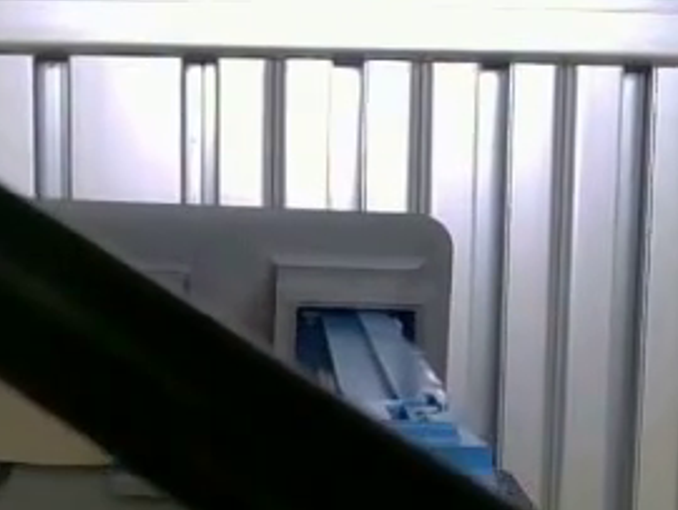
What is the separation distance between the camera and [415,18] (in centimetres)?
26.9

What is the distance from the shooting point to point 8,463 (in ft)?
0.870

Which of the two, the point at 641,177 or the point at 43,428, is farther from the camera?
the point at 641,177

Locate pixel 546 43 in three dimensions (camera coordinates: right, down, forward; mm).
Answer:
(57, -58, 272)

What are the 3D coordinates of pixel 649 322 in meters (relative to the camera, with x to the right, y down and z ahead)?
(0.088, 0.019, 0.281)

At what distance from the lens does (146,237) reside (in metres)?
0.261

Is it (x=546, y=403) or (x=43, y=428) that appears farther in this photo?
(x=546, y=403)

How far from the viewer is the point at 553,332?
27.9 cm

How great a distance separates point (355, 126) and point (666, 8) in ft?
0.306

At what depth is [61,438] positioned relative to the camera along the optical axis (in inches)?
9.87

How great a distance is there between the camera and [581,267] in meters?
0.278

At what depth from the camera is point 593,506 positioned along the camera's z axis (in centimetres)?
28.5

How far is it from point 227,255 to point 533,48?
3.97 inches

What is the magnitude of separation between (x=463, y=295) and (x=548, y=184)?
0.127 feet

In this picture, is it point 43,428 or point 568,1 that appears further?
point 568,1

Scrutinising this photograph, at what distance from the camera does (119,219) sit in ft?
0.856

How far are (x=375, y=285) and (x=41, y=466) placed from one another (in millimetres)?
106
